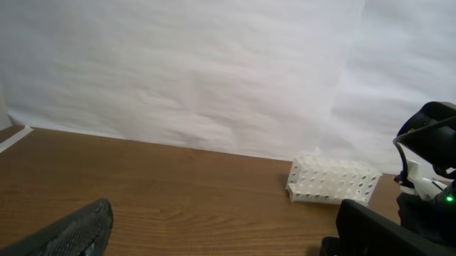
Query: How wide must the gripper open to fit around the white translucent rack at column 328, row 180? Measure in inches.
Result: 3.9 in
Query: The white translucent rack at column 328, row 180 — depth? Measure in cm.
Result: 49.6 cm
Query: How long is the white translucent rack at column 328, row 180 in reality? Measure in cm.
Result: 18.7 cm
